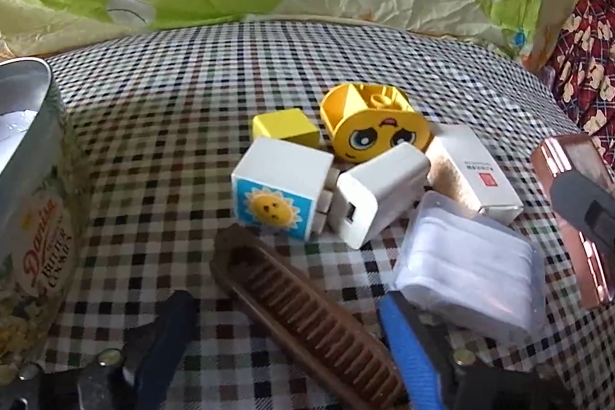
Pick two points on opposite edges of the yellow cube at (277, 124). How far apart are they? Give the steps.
Real size ≈ 3.6 cm
Opposite edges: (251, 122), (318, 129)
Apparent size = √((318 - 251)² + (129 - 122)²) = 67 px
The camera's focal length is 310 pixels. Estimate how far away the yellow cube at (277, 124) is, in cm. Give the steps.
Depth = focal length · real size / apparent size = 310 · 3.6 / 67 = 16.7 cm
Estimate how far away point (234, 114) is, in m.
0.209
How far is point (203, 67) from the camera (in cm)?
25.9
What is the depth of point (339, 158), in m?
0.184
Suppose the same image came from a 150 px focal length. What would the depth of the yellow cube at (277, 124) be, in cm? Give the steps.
Depth = focal length · real size / apparent size = 150 · 3.6 / 67 = 8.1 cm
